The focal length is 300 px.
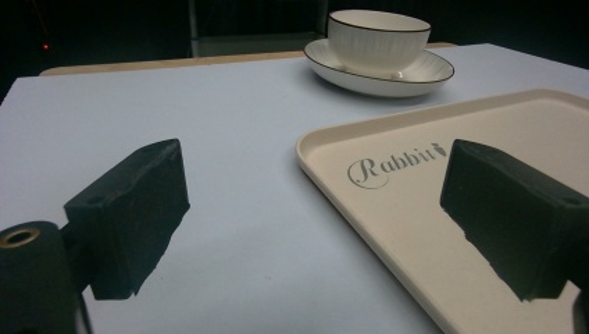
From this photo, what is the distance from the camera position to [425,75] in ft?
1.278

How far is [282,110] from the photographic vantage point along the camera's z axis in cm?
29.8

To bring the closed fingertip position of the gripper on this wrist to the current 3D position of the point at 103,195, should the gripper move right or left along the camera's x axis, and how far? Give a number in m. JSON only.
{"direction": "left", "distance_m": 0.044}

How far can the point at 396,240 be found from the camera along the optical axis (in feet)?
0.553

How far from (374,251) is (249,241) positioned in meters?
0.066

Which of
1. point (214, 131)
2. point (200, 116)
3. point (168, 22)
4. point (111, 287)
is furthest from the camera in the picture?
point (168, 22)

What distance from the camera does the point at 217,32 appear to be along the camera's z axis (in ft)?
5.452

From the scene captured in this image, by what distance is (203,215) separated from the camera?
17.5 centimetres

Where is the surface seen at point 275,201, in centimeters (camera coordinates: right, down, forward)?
(-1.2, 2.1, 19.0)

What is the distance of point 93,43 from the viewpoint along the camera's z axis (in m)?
1.340

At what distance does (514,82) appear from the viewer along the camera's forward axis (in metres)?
0.438

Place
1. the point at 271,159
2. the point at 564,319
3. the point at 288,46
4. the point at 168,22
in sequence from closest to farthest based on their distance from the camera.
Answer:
the point at 564,319, the point at 271,159, the point at 168,22, the point at 288,46

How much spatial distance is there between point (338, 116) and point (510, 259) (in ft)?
0.775

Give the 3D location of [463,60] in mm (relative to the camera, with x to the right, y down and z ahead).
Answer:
(292, -185, 519)

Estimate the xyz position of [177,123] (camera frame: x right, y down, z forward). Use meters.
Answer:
(-0.101, -0.038, 0.260)

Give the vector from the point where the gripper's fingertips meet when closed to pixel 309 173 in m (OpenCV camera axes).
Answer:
(0.005, 0.009, 0.094)

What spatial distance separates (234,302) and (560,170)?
0.889 feet

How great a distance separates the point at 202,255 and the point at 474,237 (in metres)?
0.122

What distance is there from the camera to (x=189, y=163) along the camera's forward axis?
8.50 inches

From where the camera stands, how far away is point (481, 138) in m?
0.277

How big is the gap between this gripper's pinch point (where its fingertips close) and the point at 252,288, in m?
0.073

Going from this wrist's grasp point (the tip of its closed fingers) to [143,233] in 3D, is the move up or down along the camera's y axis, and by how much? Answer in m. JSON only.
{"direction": "down", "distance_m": 0.020}

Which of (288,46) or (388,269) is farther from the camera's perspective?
(288,46)

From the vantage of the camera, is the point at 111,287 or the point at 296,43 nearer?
the point at 111,287

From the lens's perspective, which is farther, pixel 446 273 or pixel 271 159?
pixel 271 159

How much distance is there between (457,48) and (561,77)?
18.1 cm

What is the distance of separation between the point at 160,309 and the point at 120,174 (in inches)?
3.37
